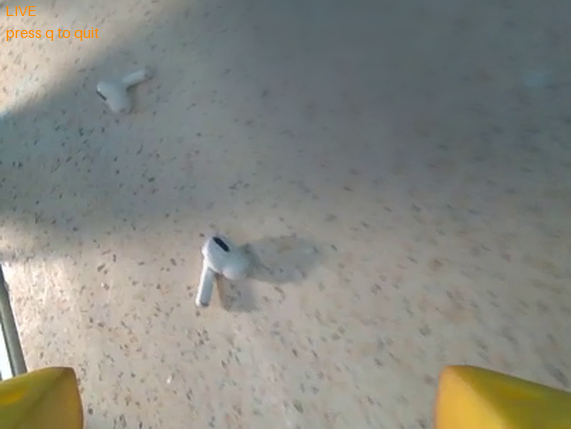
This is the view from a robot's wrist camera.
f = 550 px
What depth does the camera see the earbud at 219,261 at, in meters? 0.241
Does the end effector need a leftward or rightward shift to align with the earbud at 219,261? left
